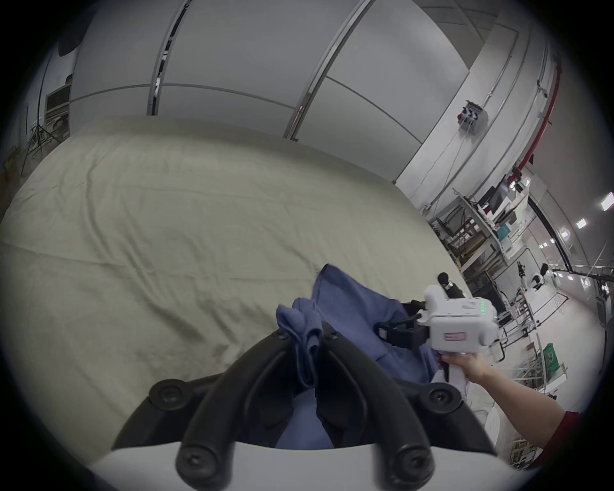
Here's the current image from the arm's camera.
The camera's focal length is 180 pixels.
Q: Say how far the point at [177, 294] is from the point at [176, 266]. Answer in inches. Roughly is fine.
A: Approx. 2 inches
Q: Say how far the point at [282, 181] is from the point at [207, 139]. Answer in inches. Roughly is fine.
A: Approx. 13 inches
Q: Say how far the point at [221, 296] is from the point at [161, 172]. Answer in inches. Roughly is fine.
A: Approx. 14 inches
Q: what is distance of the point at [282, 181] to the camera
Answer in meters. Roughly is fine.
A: Approx. 0.50 meters
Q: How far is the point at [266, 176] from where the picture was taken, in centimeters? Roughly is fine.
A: Approx. 48 centimeters
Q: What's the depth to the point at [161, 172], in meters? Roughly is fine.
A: Approx. 0.32 meters
